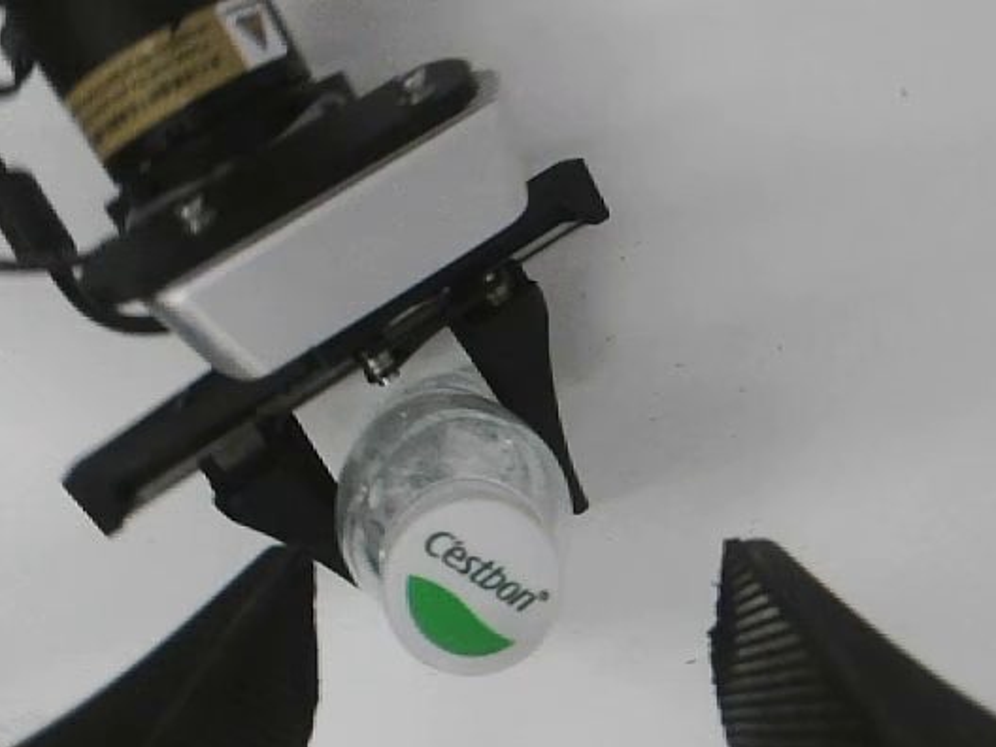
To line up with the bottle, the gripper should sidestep left.
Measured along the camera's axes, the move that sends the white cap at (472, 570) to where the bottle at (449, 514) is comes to 0.4 centimeters to the left, 1.0 centimeters up and 0.1 centimeters back.
